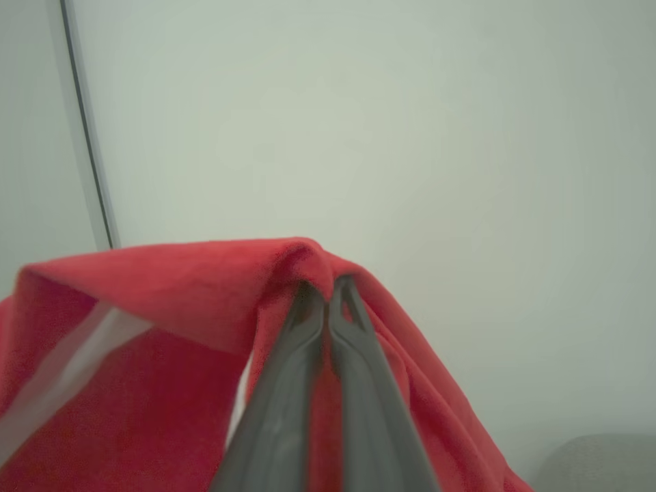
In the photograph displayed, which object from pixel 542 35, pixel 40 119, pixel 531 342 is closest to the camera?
pixel 542 35

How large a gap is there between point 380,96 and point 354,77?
1.90 inches

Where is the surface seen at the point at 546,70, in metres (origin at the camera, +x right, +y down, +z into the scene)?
(0.257, -0.207, 0.390)

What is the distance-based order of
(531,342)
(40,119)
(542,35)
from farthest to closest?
(40,119), (531,342), (542,35)

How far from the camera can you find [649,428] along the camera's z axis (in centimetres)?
40.3

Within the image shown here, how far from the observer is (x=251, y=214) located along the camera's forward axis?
630 millimetres

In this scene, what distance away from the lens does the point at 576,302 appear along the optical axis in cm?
42.3

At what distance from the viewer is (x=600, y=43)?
14.14 inches

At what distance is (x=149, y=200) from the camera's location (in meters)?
0.713

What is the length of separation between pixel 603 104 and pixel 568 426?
0.441 meters

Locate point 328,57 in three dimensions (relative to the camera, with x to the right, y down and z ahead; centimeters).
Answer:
(0.2, -27.6, 50.7)

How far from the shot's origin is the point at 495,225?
45.4 cm

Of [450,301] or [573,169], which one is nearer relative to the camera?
[573,169]

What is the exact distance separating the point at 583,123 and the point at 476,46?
0.518ft

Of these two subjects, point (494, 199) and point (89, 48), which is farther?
point (89, 48)

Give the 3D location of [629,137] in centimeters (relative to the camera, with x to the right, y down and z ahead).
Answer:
(34.4, -12.5, 36.5)

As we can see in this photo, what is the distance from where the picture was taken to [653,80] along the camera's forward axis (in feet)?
1.129

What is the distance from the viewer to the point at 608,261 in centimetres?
39.8

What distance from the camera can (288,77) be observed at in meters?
0.544

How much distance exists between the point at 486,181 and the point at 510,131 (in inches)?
2.58

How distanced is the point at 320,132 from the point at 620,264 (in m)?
0.453

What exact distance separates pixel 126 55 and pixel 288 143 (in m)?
0.380

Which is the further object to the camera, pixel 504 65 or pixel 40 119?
pixel 40 119
